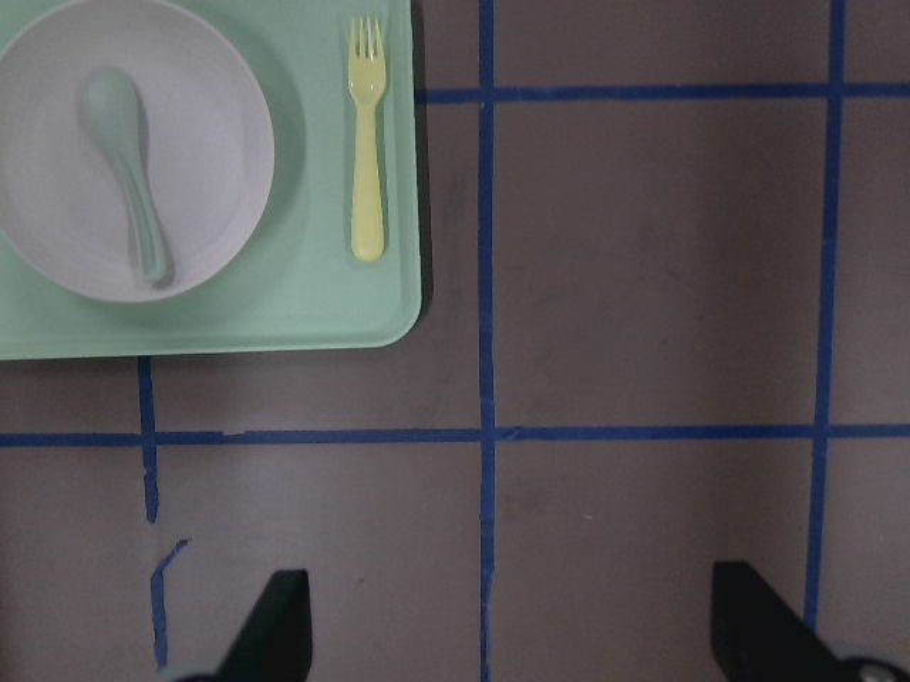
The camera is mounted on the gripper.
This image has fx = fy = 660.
Question: Compute the lateral displacement of the grey-green spoon at (108,95) from the center of the fingertips. (Unit: meters) Roughly is fine. Digits only. Count right as positive.
Answer: -0.25

Question: Measured only along the gripper's pointing direction, how far away from the fingertips is the grey-green spoon at (108,95)? (Unit: meters) Roughly is fine. Digits only.
Answer: 0.29

Question: How far must the end effector move forward until its tips are level with the plate at (209,138)? (Unit: meters) Roughly is fine. Digits only.
Answer: 0.30

Question: sideways + vertical offset from gripper axis to the plate at (209,138)
(Unit: meters) Roughly is fine. Digits only. Count right and down as positive.
Answer: (-0.18, -0.16)

